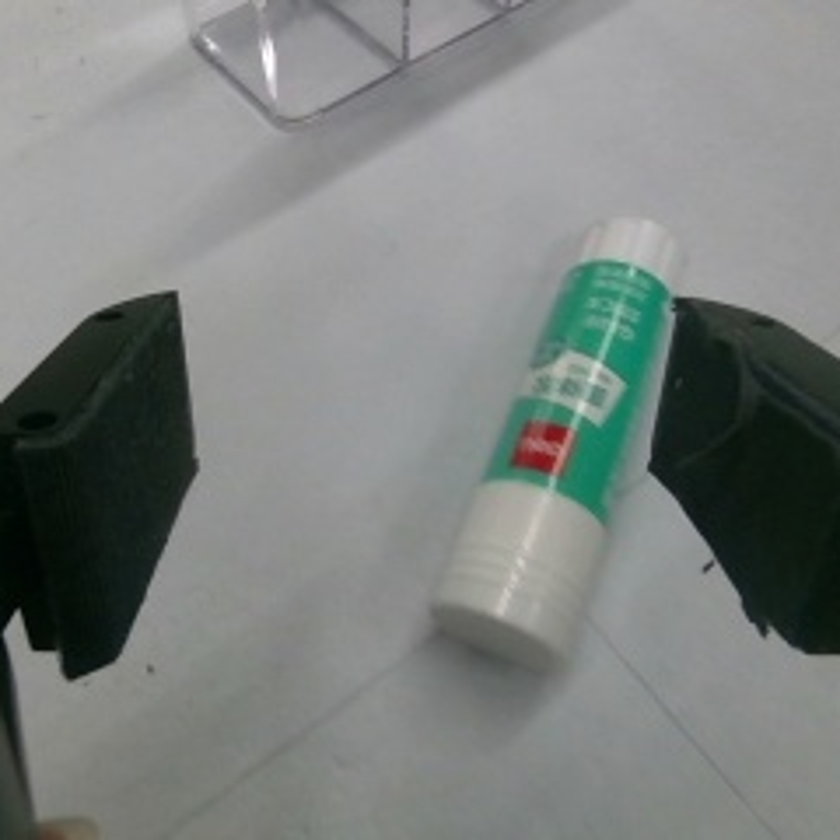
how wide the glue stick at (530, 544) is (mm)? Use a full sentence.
The glue stick at (530, 544) has a width of 22 mm.
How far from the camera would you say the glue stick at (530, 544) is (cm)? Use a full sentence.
The range from the camera to the glue stick at (530, 544) is 13.1 cm.
